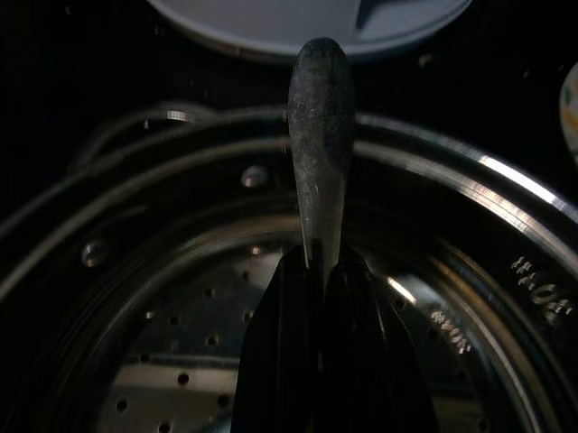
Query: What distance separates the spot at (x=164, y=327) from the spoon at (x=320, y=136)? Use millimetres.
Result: My estimate is 107 millimetres.
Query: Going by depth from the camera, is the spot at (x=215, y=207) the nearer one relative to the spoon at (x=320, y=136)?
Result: No.
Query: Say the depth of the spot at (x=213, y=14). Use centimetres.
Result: Approximately 22.2 centimetres.
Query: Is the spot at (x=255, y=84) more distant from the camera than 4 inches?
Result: Yes.
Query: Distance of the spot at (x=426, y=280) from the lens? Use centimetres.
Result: Close to 16.3 centimetres.
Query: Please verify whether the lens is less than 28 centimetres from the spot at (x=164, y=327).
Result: Yes.
